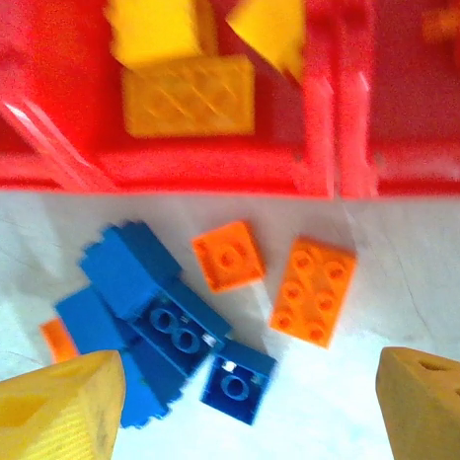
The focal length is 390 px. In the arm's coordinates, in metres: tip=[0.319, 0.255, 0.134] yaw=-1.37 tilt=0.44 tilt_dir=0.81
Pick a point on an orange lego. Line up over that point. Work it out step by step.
Orange lego: pixel (319, 272)
Going straight down, the gripper lands at: (302, 277)
Error right in the picture ≈ 0.009 m
Error up in the picture ≈ 0.002 m
Picture right, in the arm's axes = (cos(yaw), sin(yaw)) = (cos(-1.37), sin(-1.37)) = (0.199, -0.980)
Picture up, in the arm's axes = (-sin(yaw), cos(yaw)) = (0.980, 0.199)
Move = error right × picture right + error up × picture up = 0.009 × (0.199, -0.980) + 0.002 × (0.980, 0.199) = (0.004, -0.008) m
New position = tip + move = (0.319, 0.255) + (0.004, -0.008) = (0.323, 0.247) m
Distance to move = √(0.004² + (-0.008)²) = 0.009 m
Lined up already (within 0.02 m)? 0.009 < 0.02, so yes
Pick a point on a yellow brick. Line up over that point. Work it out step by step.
Yellow brick: pixel (161, 23)
Going straight down, the gripper lands at: (302, 277)
Error right in the picture ≈ -0.059 m
Error up in the picture ≈ 0.117 m
Picture right, in the arm's axes = (cos(yaw), sin(yaw)) = (cos(-1.37), sin(-1.37)) = (0.199, -0.980)
Picture up, in the arm's axes = (-sin(yaw), cos(yaw)) = (0.980, 0.199)
Move = error right × picture right + error up × picture up = -0.059 × (0.199, -0.980) + 0.117 × (0.980, 0.199) = (0.103, 0.081) m
New position = tip + move = (0.319, 0.255) + (0.103, 0.081) = (0.422, 0.336) m
Distance to move = √(0.103² + 0.081²) = 0.131 m
Lined up already (within 0.02 m)? 0.131 ≥ 0.02, so no
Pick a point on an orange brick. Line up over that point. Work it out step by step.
Orange brick: pixel (53, 331)
Going straight down, the gripper lands at: (302, 277)
Error right in the picture ≈ -0.157 m
Error up in the picture ≈ -0.045 m
Picture right, in the arm's axes = (cos(yaw), sin(yaw)) = (cos(-1.37), sin(-1.37)) = (0.199, -0.980)
Picture up, in the arm's axes = (-sin(yaw), cos(yaw)) = (0.980, 0.199)
Move = error right × picture right + error up × picture up = -0.157 × (0.199, -0.980) + (-0.045) × (0.980, 0.199) = (-0.075, 0.145) m
New position = tip + move = (0.319, 0.255) + (-0.075, 0.145) = (0.244, 0.400) m
Distance to move = √((-0.075)² + 0.145²) = 0.163 m
Lined up already (within 0.02 m)? 0.163 ≥ 0.02, so no
